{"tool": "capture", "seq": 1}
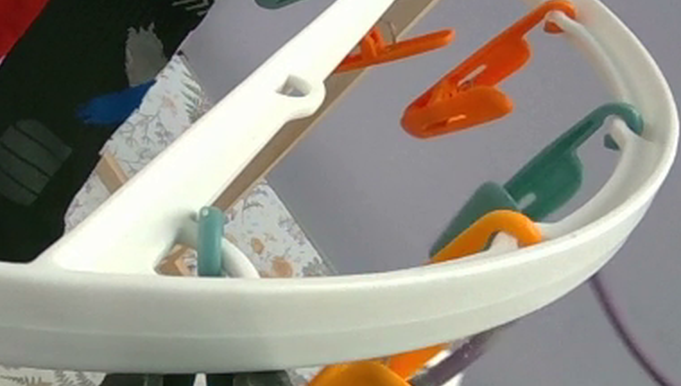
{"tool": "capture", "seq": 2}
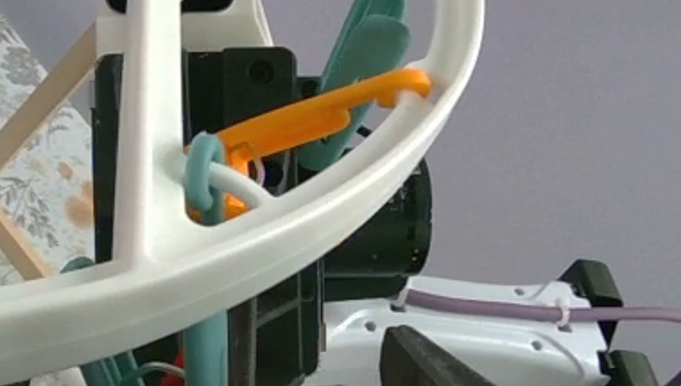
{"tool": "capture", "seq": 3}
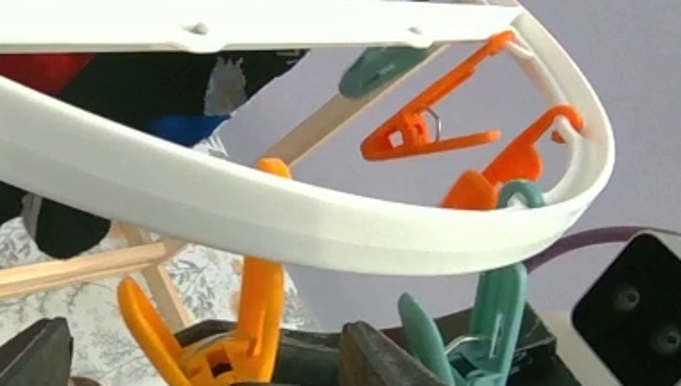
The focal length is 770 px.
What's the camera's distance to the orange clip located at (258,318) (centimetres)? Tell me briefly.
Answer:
It's roughly 17.9 cm from the lens.
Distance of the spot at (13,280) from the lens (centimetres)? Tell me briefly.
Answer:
63.4 cm from the camera.
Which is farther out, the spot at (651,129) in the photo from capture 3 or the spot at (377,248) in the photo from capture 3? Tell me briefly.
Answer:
The spot at (651,129) in the photo from capture 3.
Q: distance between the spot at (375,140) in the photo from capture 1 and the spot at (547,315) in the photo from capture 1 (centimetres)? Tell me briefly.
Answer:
About 27.8 cm.
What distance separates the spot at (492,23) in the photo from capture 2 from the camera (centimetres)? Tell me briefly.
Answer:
That's 79.6 cm.
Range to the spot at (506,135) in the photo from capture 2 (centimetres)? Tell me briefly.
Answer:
Looks like 82.5 cm.
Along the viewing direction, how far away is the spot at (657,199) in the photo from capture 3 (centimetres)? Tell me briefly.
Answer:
81.6 cm, roughly.
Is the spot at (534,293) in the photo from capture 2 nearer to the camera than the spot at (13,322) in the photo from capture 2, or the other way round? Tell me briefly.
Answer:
Looks like the spot at (13,322) in the photo from capture 2.
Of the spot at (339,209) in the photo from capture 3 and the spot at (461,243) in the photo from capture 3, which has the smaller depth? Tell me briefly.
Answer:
The spot at (339,209) in the photo from capture 3 sits closer.
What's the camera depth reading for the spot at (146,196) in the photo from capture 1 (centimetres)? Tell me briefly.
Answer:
Looks like 14.5 cm.
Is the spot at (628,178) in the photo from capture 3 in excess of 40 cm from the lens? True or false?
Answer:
True.
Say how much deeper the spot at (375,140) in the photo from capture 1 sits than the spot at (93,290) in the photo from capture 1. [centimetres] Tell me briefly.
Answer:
Around 85.6 cm deeper.
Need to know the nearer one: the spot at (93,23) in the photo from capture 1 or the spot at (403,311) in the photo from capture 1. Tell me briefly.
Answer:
It looks like the spot at (403,311) in the photo from capture 1 is nearer.
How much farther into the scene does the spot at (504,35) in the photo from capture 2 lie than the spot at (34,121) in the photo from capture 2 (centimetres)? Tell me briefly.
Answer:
Estimated 15.6 cm.
